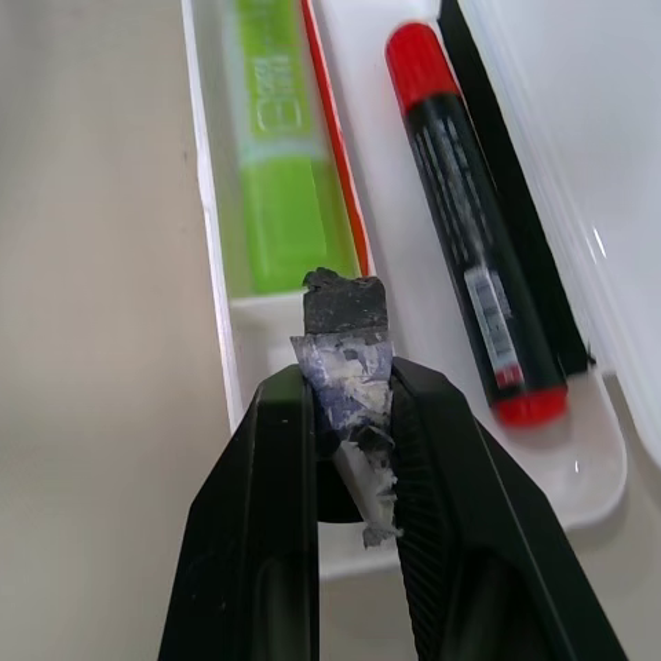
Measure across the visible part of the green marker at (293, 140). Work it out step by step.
Physical span ≈ 2.4 cm
Edges: (237, 148), (325, 136)
Span in the image = √((325 − 237)² + (148 − 136)²) = 89 px
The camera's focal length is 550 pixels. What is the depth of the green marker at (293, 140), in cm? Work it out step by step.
Distance from the camera = focal length × physical span ÷ span in the image = 550 × 2.4 ÷ 89 = 14.8 cm
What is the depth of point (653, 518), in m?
0.138
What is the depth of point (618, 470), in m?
0.137
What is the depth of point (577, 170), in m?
0.141
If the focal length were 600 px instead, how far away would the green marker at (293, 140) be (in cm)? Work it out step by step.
Distance from the camera = focal length × physical span ÷ span in the image = 600 × 2.4 ÷ 89 = 16.2 cm
